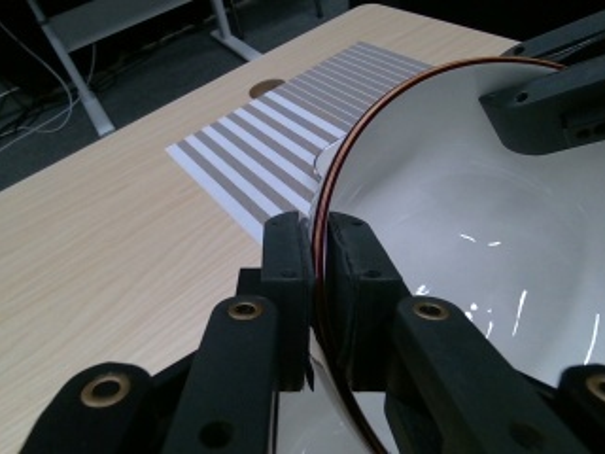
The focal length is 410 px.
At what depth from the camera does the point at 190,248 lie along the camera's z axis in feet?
1.15

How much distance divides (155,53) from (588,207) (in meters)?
2.37

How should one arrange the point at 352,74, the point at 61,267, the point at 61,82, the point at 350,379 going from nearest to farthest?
the point at 350,379 → the point at 61,267 → the point at 352,74 → the point at 61,82

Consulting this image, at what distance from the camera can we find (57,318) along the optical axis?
321 mm

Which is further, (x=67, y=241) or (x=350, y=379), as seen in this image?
(x=67, y=241)

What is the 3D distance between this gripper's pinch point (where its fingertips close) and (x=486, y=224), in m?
0.07

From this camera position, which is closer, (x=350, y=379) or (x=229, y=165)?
(x=350, y=379)

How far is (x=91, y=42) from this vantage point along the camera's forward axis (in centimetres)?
171.3

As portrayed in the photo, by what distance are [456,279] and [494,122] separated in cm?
5.8

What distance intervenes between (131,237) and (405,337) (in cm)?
35.2

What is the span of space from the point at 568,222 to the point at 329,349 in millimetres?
106

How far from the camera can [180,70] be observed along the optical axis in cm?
196.8

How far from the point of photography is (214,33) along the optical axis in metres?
2.14

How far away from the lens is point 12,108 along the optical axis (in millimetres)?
1920

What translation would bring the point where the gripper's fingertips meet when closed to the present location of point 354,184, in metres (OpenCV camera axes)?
(0.013, -0.020, 0.011)

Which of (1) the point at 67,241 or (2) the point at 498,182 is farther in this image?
(1) the point at 67,241

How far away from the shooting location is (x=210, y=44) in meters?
2.11

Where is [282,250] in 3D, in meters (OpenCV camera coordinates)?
(-0.004, 0.005, 0.086)

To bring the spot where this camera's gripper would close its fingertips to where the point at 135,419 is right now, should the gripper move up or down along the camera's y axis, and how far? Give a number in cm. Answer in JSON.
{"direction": "down", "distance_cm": 1.7}

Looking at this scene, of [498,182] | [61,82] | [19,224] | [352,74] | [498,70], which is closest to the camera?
[498,70]

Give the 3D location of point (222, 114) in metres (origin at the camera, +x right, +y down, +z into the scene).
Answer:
(-0.097, -0.134, 0.485)

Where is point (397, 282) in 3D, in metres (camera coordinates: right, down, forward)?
(0.017, 0.010, 0.074)

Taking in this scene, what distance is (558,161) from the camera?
0.441 ft

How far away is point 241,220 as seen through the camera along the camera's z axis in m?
0.36

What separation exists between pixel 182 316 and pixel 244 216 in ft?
0.35

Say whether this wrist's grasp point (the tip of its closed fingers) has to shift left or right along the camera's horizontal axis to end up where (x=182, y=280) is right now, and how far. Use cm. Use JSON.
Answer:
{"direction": "left", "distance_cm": 10.1}

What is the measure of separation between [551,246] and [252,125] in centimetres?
36.6
